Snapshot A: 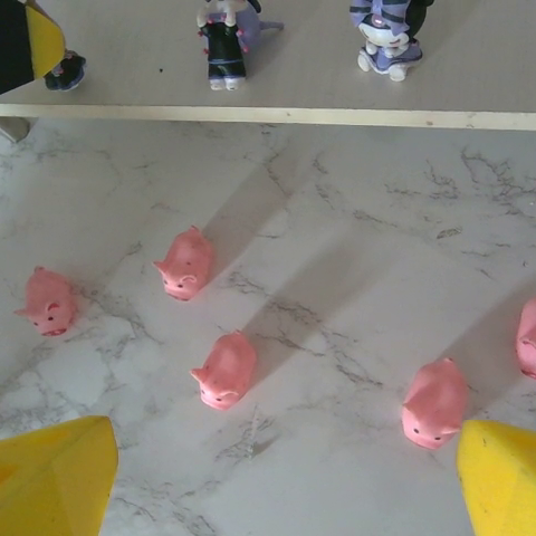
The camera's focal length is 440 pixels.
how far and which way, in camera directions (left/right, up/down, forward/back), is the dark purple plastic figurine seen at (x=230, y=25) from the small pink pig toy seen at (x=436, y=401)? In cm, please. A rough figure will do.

11 centimetres left, then 21 centimetres up, then 2 centimetres forward

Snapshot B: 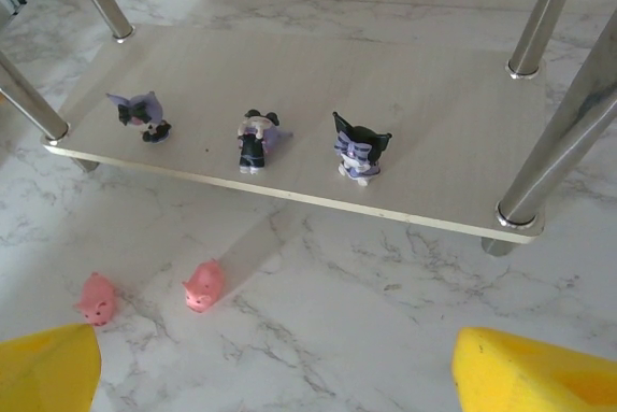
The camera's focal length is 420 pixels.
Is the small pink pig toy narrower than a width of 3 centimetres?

no

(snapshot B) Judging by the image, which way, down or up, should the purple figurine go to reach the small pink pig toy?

down

